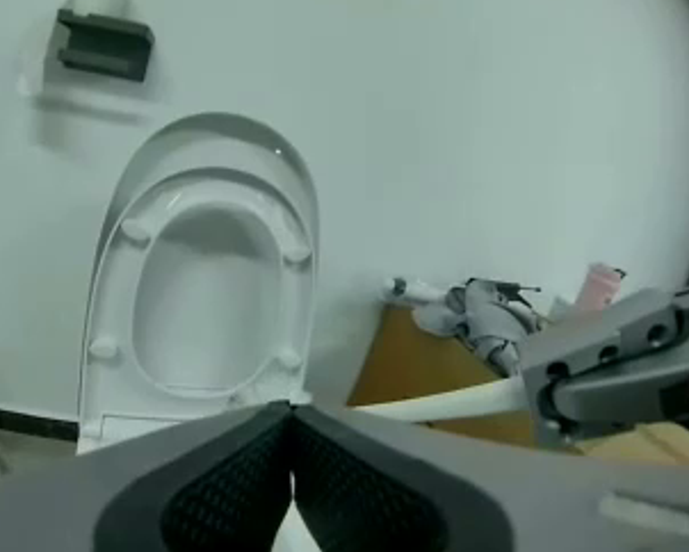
Measure the point at <530, 153> to the raised lid located at <206, 283>, straight line.

Roughly 39.3 in.

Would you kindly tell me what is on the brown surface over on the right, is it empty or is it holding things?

It is holding a cluster of items, including some grey and white ones.

Is the separation between the raised lid located at <206, 283> and the camera under 9.5 in? (Y/N)

N.

Which one is deeper in the image, the point at <530, 153> or the point at <544, 361>?

The point at <530, 153>.

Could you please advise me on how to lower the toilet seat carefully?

Please hold it by its edge and guide it down slowly so that it doesn't slam or pinch anything.

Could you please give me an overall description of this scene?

This looks like a bathroom with pale walls, seen from above a gripper with dark, textured fingertips. A white toilet stands on the left, and a brown surface with assorted items is on the right. A grey mechanical part holding a pale rod-like object reaches in from the right, and a dark fixture is on the wall at the upper left.

Is the point at <519, 229> more than 70 in from where the picture was taken? (Y/N)

N.

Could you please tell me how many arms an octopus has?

An octopus has eight arms.

